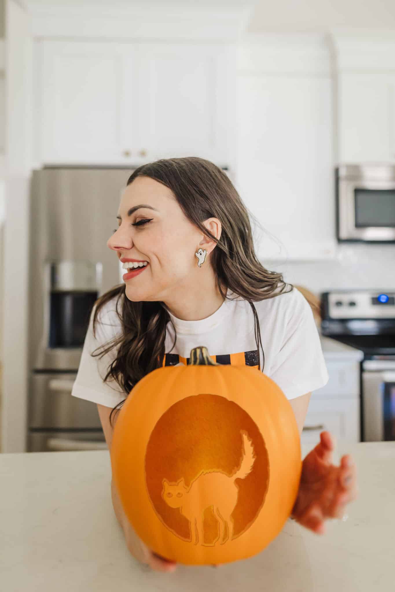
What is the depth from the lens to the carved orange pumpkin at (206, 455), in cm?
42.7
